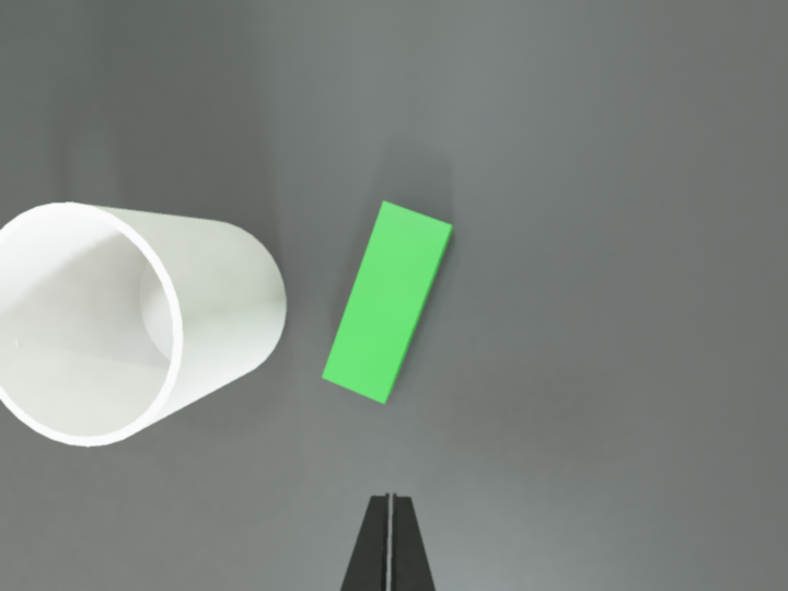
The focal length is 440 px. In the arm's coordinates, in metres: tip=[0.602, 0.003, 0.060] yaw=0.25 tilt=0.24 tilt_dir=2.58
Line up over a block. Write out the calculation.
Block: at (386, 301)
Spot straight below the gripper: (419, 418)
Gap right in the image ≈ -0.015 m
Gap up in the image ≈ 0.059 m
Image right, in the arm's axes = (cos(yaw), sin(yaw)) = (cos(0.25), sin(0.25)) = (0.969, 0.247)
Image up, in the arm's axes = (-sin(yaw), cos(yaw)) = (-0.247, 0.969)
Move = gap right × image right + gap up × image up = -0.015 × (0.969, 0.247) + 0.059 × (-0.247, 0.969) = (-0.029, 0.053) m
Goal = tip + move = (0.602, 0.003) + (-0.029, 0.053) = (0.573, 0.056) m
Distance to move = √((-0.029)² + 0.053²) = 0.060 m
Lined up before the move (within 0.02 m)? 0.060 ≥ 0.02, so no
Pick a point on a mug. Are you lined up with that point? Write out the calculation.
Mug: at (119, 319)
Spot straight below the gripper: (419, 418)
Gap right in the image ≈ -0.148 m
Gap up in the image ≈ 0.043 m
Image right, in the arm's axes = (cos(yaw), sin(yaw)) = (cos(0.25), sin(0.25)) = (0.969, 0.247)
Image up, in the arm's axes = (-sin(yaw), cos(yaw)) = (-0.247, 0.969)
Move = gap right × image right + gap up × image up = -0.148 × (0.969, 0.247) + 0.043 × (-0.247, 0.969) = (-0.154, 0.005) m
Goal = tip + move = (0.602, 0.003) + (-0.154, 0.005) = (0.448, 0.008) m
Distance to move = √((-0.154)² + 0.005²) = 0.154 m
Lined up (within 0.02 m)? 0.154 ≥ 0.02, so no
